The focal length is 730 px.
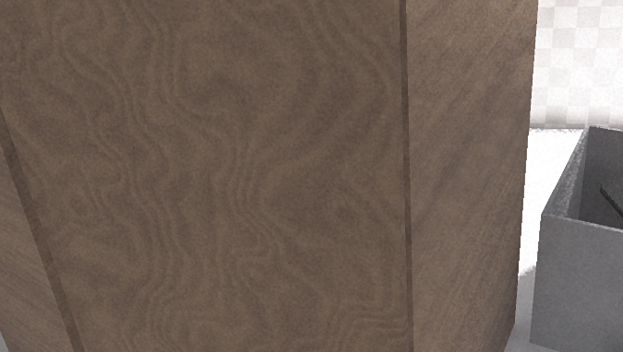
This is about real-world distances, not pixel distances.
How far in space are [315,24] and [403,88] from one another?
0.054m

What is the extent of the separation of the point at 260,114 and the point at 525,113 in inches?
13.20

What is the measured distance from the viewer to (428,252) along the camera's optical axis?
0.445 metres

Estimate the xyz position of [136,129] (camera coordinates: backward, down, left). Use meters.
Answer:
(-0.459, -0.029, 0.111)

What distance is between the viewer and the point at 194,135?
0.438m

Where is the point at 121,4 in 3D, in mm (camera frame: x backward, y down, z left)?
(-411, -97, 107)

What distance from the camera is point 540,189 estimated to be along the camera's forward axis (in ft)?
3.394

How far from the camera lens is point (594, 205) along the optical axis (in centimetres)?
88.3

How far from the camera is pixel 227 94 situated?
40.8 centimetres

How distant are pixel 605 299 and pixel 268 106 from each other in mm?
468

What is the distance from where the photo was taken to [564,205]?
78.5 centimetres

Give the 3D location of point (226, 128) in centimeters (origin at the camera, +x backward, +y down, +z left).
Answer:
(-42.2, -2.8, 4.9)

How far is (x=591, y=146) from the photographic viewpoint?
0.846 metres

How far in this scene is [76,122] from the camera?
1.585ft

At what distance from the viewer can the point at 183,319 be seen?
543 millimetres
